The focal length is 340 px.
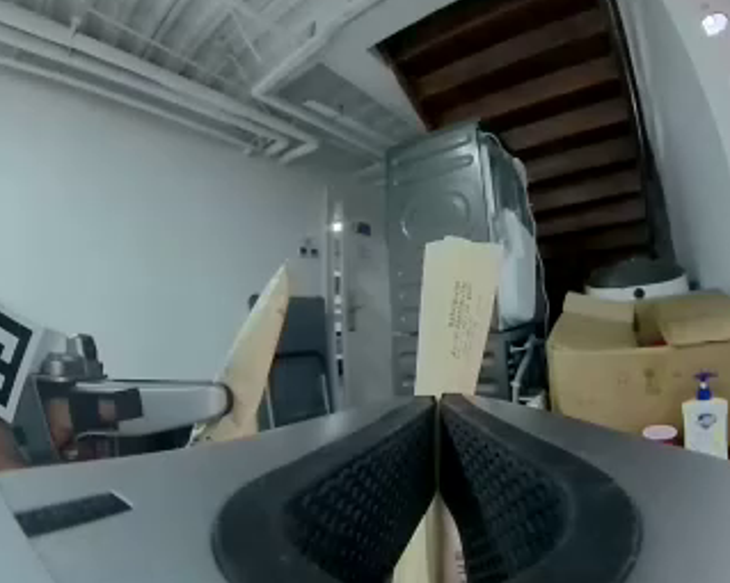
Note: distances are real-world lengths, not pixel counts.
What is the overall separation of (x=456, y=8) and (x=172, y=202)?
212.2 centimetres

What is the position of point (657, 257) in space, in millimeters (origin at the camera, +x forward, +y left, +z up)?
(1941, -2100, 167)

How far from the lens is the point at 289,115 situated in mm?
2334

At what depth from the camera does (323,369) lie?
2.675 meters

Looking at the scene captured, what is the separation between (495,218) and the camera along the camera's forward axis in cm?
120.5

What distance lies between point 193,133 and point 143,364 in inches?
60.99

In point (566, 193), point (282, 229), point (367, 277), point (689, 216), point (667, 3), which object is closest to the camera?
point (667, 3)

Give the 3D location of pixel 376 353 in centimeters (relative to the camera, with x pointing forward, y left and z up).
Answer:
(320.1, -9.5, -55.9)

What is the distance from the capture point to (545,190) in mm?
2176

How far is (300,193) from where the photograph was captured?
2.907 m

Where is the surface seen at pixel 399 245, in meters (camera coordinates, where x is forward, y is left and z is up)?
(1.434, -0.139, 0.188)

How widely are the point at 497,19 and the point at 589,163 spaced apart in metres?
1.084

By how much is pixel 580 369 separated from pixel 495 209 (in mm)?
701

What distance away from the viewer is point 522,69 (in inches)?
59.48

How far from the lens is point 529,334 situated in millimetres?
1264

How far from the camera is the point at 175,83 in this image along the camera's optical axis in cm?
180.8

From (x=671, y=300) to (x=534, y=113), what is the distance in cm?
140.7

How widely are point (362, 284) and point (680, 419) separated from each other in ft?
8.929

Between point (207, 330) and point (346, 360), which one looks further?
point (346, 360)

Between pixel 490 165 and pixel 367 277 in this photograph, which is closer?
pixel 490 165

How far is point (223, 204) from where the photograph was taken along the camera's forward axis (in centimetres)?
244.5

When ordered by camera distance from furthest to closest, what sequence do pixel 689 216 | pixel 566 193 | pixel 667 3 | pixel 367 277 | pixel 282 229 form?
pixel 367 277, pixel 282 229, pixel 566 193, pixel 689 216, pixel 667 3

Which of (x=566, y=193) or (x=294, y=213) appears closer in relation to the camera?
(x=566, y=193)
